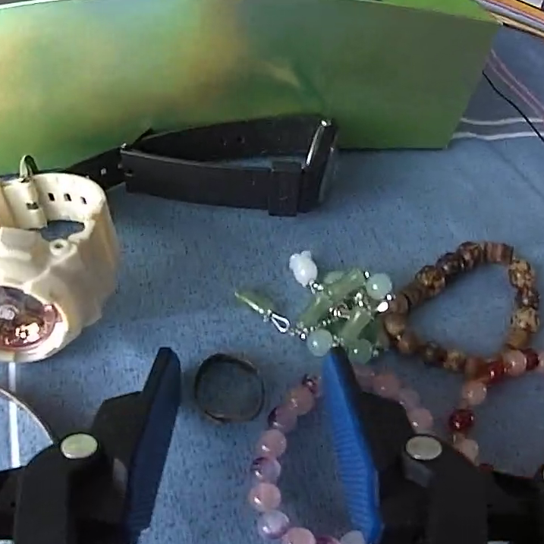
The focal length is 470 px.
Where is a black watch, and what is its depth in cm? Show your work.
Location: (182, 165)
Endpoints: (75, 165), (333, 165)
Span in the image = 333 - 75 = 258 px
Real span ≈ 9.1 cm
Distance from the camera = focal length × real span / span in the image = 470 × 9.1 / 258 = 16.6 cm
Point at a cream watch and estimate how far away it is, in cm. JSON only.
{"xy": [10, 295], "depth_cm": 10.7}
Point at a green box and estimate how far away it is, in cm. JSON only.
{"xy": [60, 31], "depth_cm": 12.8}
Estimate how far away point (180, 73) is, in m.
0.152
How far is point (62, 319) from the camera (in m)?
0.113
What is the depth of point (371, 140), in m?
0.199
